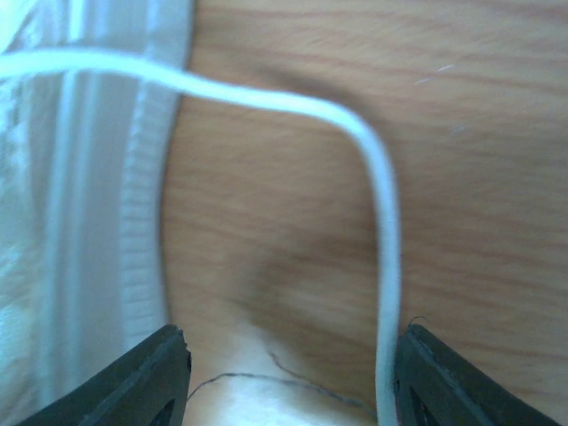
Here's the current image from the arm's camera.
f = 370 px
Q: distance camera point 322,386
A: 105 mm
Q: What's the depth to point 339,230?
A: 106 mm
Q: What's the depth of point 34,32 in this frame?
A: 86 mm
